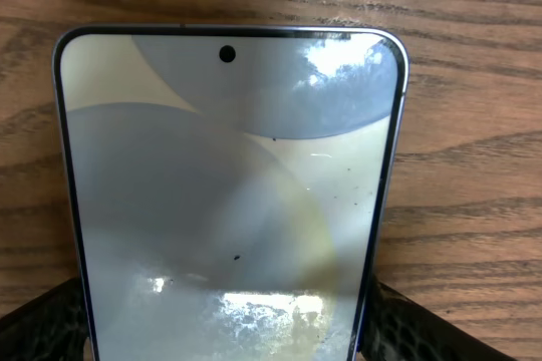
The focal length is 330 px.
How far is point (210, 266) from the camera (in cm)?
8.0
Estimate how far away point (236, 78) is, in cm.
6.6
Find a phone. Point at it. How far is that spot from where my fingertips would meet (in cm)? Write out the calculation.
Where the fingertips would meet: at (225, 296), depth ≈ 9.5 cm
Phone: at (231, 120), depth ≈ 6.9 cm
Forward = object depth - fingertip depth = 6.9 - 9.5 = -2.6 cm
Right of the fingertips ≈ 0.2 cm
Down from the fingertips ≈ -4.6 cm
Straight-line distance = √(forward² + right² + down²) = √((-2.6)² + 0.2² + (-4.6)²) = 5.3 cm
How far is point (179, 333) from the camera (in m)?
0.087
